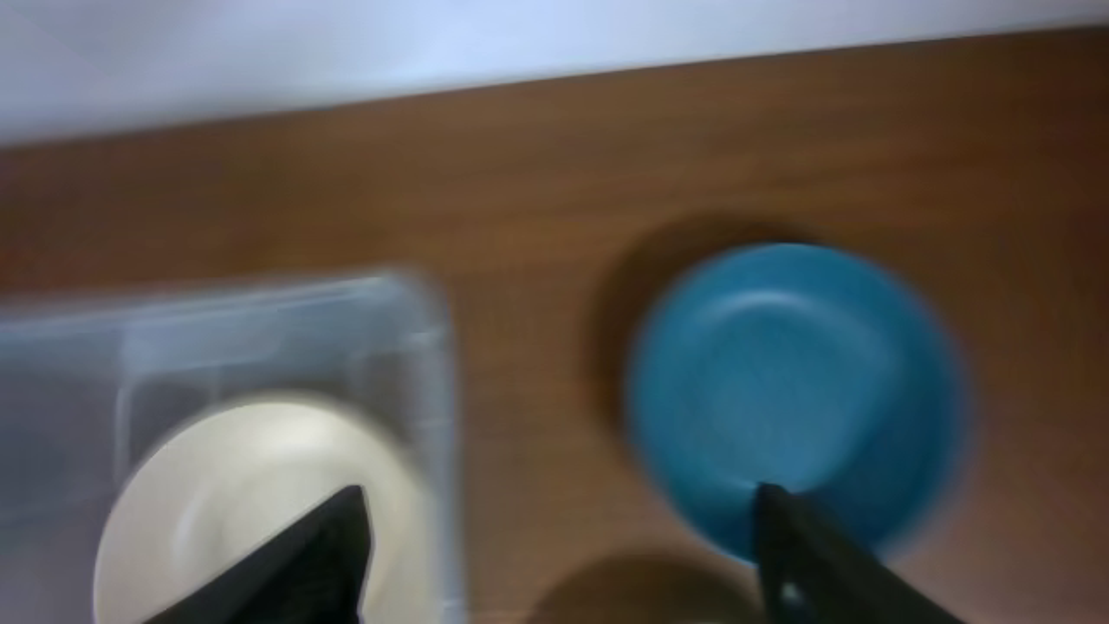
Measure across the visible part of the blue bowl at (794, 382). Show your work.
Physical span ≈ 21.0 cm
Edges: (632, 411), (962, 389)
Span in pixels = sqrt((962 - 632)^2 + (411 - 389)^2) = 331 px
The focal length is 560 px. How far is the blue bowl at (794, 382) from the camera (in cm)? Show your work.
Distance = focal length * physical span / span in pixels = 560 * 21.0 / 331 = 35.5 cm
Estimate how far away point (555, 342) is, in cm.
40.4
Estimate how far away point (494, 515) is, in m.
0.384
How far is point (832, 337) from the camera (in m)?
0.393
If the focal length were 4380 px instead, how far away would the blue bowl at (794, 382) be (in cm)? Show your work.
Distance = focal length * physical span / span in pixels = 4380 * 21.0 / 331 = 277.9 cm
